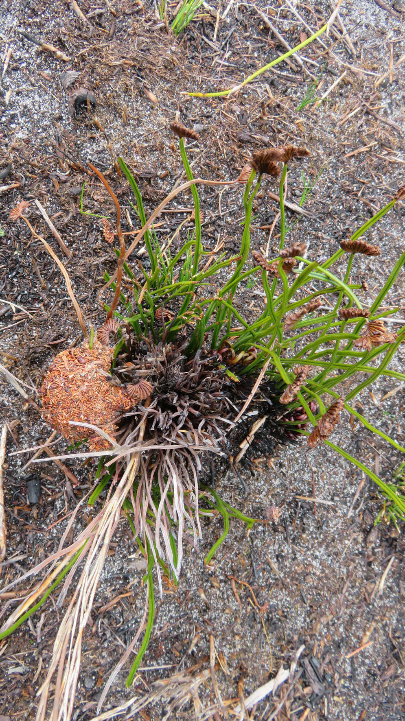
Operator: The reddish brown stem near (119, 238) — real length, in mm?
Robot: Approximately 49 millimetres.
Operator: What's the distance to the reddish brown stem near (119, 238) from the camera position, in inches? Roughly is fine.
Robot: It's about 5 inches away.
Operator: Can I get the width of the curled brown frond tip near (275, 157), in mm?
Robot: 7 millimetres, roughly.
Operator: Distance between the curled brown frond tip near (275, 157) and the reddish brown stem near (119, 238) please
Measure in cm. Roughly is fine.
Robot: I get 5 centimetres.
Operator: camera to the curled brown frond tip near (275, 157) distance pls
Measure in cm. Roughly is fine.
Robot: It's about 12 centimetres away.
